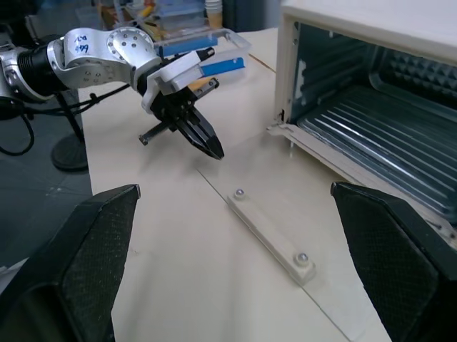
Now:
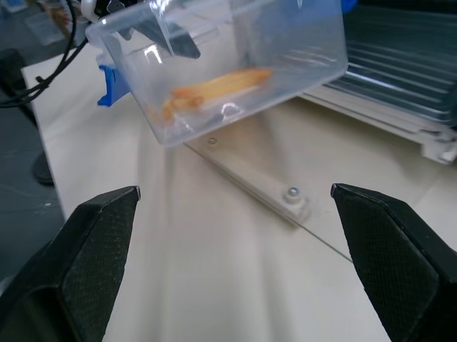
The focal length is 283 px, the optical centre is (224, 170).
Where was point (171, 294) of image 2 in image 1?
[185, 324]
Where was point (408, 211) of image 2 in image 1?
on the gripper
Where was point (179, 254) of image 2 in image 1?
[196, 288]
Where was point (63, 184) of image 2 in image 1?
hidden
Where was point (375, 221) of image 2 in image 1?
on the gripper
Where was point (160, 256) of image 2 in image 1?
[179, 286]
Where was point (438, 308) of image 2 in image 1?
on the gripper
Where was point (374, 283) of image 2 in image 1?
on the gripper
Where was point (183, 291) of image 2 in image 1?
[195, 323]
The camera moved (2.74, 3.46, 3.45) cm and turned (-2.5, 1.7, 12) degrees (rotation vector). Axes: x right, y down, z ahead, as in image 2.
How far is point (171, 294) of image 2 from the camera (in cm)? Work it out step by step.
Match in image 1: (185, 324)
Lens distortion: small
Without the rotation = (185, 324) rotated by (2.5, -1.7, -12) degrees = (208, 314)
Shift in x = 208 − 171 = 37 px
Pixels from centre = 208 − 224 = -16 px
Depth = (focal length × move right − pixels from centre × move ahead) / shift = (283 × 2.74 − (-16) × 3.45) / 37 = (775.42 − (-55.2)) / 37 = 830.62 / 37 = 22.4 cm
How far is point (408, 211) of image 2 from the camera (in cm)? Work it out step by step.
Match in image 1: it moves with the camera, so can't triangulate
Depth ≈ 7.0 cm
